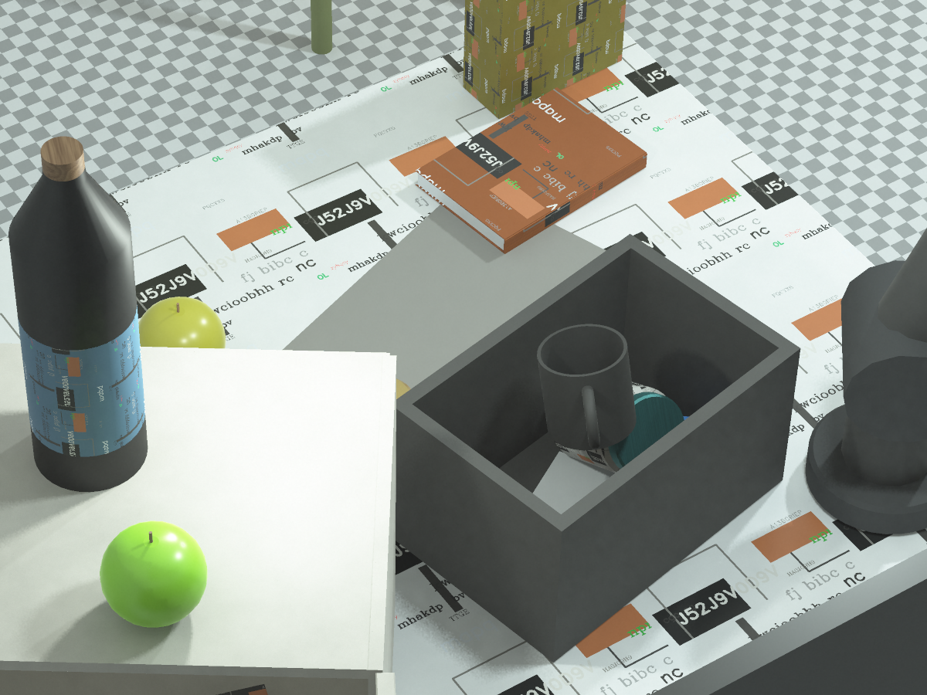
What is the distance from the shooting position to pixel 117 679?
2.66 meters

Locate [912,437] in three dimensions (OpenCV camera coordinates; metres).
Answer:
(0.388, 0.078, 2.724)

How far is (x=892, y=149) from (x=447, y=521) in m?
1.57

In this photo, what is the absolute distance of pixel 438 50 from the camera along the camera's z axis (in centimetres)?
422.0

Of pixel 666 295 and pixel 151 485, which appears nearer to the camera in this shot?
pixel 151 485

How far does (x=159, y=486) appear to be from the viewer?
241.4cm

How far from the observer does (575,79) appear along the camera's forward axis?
3.22m

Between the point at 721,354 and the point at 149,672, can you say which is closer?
the point at 149,672

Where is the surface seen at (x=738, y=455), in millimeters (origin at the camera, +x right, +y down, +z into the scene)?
(239, 94, 2744)

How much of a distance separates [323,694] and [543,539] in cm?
23.3

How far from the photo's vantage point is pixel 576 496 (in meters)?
2.81

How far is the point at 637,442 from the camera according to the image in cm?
274.8

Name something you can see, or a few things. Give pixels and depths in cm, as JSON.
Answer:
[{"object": "bottle", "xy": [78, 326], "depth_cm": 228.1}, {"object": "book", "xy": [531, 170], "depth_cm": 309.8}]

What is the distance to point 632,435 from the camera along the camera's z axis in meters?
2.74

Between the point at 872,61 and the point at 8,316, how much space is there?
5.331ft

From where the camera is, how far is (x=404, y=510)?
9.003 ft

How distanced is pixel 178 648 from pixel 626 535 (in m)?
0.50

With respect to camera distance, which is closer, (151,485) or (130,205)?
(151,485)
